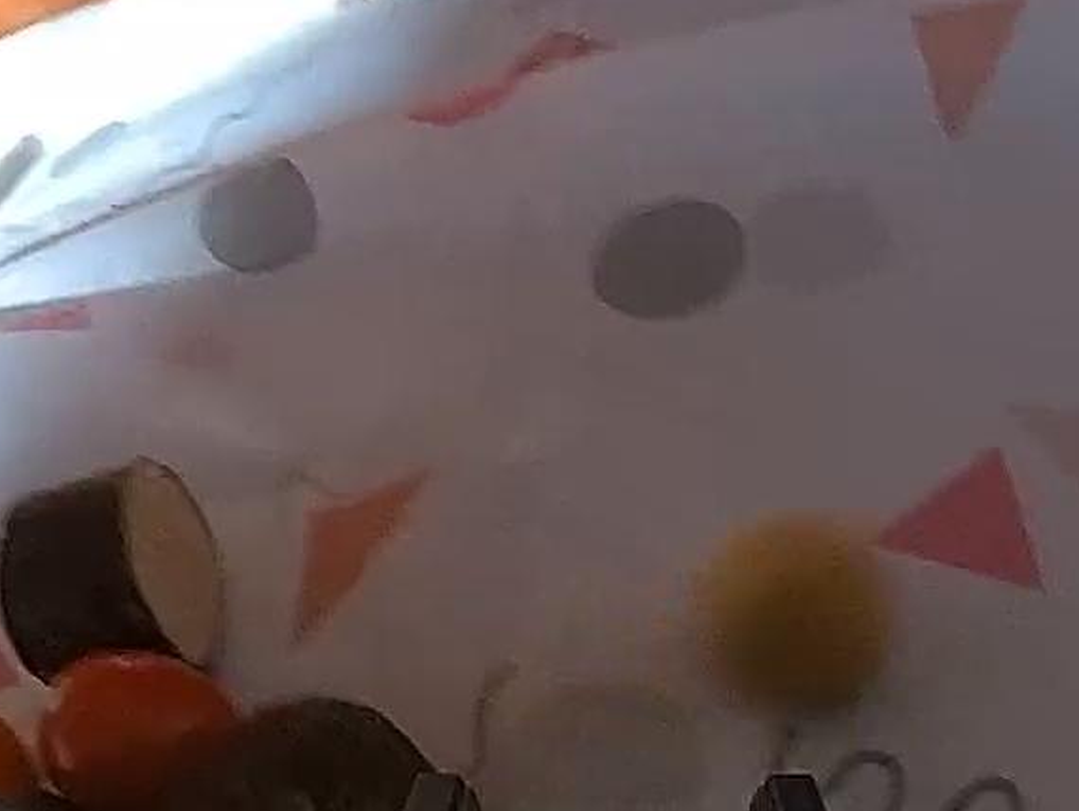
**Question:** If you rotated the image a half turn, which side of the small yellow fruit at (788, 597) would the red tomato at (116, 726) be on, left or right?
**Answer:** right

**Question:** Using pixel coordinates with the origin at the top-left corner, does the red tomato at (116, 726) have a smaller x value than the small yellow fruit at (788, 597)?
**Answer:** yes

